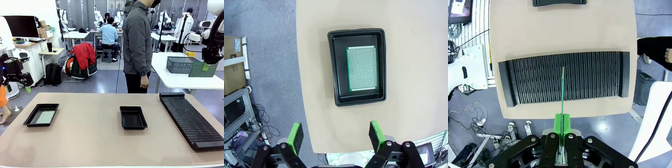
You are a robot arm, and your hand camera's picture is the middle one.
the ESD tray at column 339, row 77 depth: 335mm
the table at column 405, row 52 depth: 317mm
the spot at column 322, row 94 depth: 352mm
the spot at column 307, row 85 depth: 345mm
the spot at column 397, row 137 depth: 404mm
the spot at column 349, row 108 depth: 365mm
